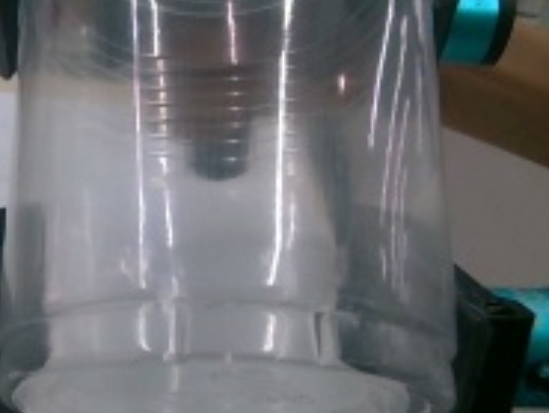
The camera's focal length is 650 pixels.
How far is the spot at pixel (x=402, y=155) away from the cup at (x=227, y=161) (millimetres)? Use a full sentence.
The actual distance between the spot at pixel (x=402, y=155) and the cup at (x=227, y=161) is close to 23 millimetres.
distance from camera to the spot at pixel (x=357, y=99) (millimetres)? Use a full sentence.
In camera coordinates, the spot at pixel (x=357, y=99) has a depth of 84 millimetres.
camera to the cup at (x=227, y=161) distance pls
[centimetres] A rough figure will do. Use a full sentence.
The cup at (x=227, y=161) sits 8 centimetres from the camera.
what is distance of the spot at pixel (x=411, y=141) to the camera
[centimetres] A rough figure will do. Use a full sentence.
The range from the camera to the spot at pixel (x=411, y=141) is 9 centimetres.
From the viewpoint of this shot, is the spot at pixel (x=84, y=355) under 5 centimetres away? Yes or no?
no
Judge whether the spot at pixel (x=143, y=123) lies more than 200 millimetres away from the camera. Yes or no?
no
